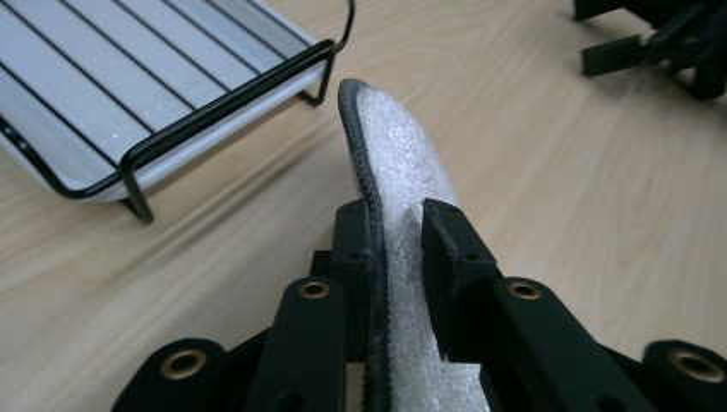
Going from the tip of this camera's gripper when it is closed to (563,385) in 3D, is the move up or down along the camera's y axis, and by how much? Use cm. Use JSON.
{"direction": "down", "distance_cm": 1.7}

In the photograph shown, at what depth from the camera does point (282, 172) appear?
18.1 centimetres

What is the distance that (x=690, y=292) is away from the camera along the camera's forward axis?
0.699 feet

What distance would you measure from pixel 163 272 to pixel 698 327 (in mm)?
270

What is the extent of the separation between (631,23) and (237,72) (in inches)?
17.31

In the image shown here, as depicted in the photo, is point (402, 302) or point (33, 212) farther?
point (33, 212)

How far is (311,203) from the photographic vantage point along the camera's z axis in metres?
0.176

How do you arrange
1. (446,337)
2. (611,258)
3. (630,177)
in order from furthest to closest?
(630,177), (611,258), (446,337)

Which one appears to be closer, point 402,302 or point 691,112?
point 402,302

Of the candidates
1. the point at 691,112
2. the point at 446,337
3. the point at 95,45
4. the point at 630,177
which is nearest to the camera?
the point at 446,337

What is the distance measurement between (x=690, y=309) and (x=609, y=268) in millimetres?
51

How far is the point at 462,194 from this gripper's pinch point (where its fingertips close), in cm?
10.4

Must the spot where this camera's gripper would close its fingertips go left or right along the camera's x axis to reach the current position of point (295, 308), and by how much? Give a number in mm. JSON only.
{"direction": "left", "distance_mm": 22}

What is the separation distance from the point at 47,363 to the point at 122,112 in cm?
10.5

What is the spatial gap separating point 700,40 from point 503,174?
0.187 m

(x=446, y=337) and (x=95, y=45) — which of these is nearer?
(x=446, y=337)

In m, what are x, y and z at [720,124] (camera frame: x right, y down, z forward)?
(0.328, -0.074, 0.337)

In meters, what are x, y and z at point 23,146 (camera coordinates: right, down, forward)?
(-0.090, -0.016, 0.098)

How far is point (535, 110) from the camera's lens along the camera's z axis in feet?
0.882

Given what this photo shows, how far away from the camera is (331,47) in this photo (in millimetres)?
176

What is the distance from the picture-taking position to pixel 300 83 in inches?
6.94

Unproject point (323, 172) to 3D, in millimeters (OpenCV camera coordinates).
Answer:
(-19, -16, 187)

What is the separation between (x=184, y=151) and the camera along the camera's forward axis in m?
0.141

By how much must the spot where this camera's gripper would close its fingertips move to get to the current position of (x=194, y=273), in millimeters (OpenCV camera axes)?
(-76, 20, 33)

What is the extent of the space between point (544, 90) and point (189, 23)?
25.3 centimetres

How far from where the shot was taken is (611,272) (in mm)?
205

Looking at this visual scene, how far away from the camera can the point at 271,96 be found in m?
0.165
